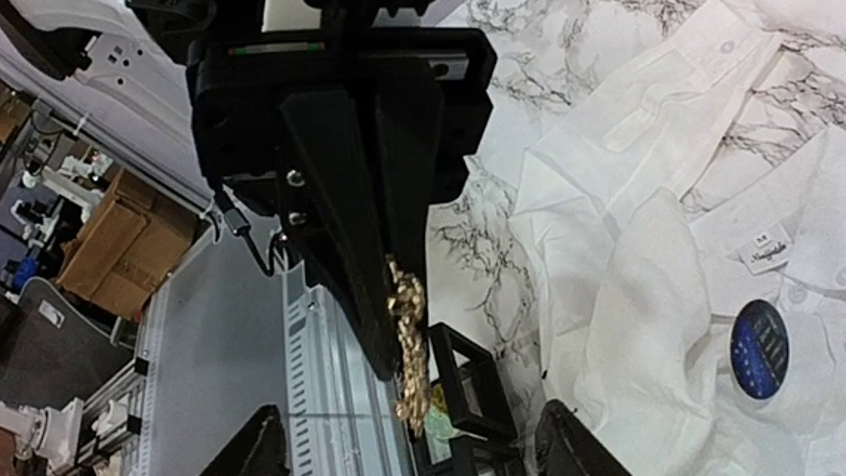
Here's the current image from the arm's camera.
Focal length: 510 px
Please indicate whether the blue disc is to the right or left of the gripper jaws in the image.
right
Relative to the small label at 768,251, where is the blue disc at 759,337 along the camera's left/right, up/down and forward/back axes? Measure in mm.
65 millimetres to the left, 22 millimetres down and 74 millimetres back
